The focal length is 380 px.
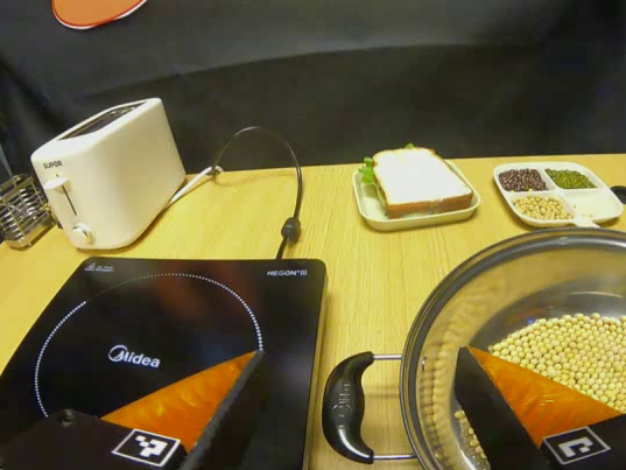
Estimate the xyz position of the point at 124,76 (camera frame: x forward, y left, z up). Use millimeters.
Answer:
(585, 373, 324)

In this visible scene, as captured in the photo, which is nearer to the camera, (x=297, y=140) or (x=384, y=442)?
(x=384, y=442)

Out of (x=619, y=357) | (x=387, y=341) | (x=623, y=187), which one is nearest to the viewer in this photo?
(x=619, y=357)

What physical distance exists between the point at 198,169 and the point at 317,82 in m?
0.295

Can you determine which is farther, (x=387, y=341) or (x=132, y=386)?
(x=387, y=341)

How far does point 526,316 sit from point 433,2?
562 millimetres

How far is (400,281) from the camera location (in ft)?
1.132

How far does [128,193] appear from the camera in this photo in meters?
0.438

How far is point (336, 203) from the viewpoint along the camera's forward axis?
1.582 feet

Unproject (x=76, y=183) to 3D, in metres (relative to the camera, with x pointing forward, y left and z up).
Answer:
(0.376, 0.285, 0.060)

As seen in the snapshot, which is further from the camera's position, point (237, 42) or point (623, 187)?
point (237, 42)

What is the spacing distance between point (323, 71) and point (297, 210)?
29.0cm

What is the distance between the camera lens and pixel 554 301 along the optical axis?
0.238m

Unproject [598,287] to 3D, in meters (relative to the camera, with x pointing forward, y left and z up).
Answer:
(0.227, -0.219, -0.054)

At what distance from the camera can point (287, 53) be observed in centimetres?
55.5

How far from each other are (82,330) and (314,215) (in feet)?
1.018

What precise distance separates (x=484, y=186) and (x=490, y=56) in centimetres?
28.6

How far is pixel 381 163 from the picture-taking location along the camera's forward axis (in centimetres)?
46.5

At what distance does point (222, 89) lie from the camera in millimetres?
596

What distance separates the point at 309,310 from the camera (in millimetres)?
271

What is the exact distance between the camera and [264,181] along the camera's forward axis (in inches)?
22.51

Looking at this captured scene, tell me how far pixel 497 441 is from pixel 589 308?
0.201m

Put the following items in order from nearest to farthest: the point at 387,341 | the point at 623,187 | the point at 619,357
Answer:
the point at 619,357
the point at 387,341
the point at 623,187
